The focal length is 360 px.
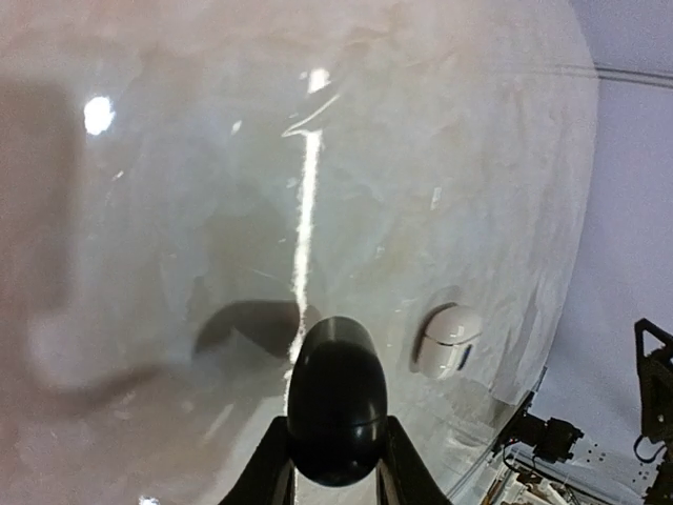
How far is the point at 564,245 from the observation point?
48.6 cm

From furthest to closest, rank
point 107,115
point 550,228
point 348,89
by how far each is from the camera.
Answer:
point 550,228
point 348,89
point 107,115

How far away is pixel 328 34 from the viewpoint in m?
0.107

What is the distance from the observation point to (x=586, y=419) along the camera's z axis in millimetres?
686

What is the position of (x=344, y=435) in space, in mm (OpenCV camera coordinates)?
(2, 42, 72)

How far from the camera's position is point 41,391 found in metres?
0.071

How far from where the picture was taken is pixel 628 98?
1.849 ft

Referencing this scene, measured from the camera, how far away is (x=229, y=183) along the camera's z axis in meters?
0.099

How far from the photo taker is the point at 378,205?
0.146m

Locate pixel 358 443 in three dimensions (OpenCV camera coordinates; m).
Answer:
(0.006, 0.044, 0.072)

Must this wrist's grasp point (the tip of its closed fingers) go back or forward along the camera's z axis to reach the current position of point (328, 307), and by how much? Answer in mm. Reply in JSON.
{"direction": "forward", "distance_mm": 49}

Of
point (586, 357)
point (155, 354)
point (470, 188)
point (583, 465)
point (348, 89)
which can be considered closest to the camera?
point (155, 354)

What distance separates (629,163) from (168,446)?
2.938ft

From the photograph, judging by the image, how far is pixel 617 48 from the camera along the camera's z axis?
461 mm

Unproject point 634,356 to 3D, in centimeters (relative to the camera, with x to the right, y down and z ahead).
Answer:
(69.9, 25.3, 60.0)

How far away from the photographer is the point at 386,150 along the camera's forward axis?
0.463 feet

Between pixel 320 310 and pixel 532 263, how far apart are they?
306 millimetres

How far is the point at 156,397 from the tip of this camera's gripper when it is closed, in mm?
57

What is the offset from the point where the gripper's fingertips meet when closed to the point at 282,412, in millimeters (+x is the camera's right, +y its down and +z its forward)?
(-22, 17, 46)

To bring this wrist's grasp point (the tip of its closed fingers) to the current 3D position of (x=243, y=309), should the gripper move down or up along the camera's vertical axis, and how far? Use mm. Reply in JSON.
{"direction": "up", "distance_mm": 32}

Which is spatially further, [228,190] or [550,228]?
[550,228]

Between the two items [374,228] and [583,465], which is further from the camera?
[583,465]

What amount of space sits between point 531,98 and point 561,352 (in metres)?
0.743

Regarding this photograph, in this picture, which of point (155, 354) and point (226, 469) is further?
point (226, 469)

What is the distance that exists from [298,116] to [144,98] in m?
0.049

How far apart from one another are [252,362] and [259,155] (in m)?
0.071

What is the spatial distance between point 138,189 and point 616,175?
0.874 meters
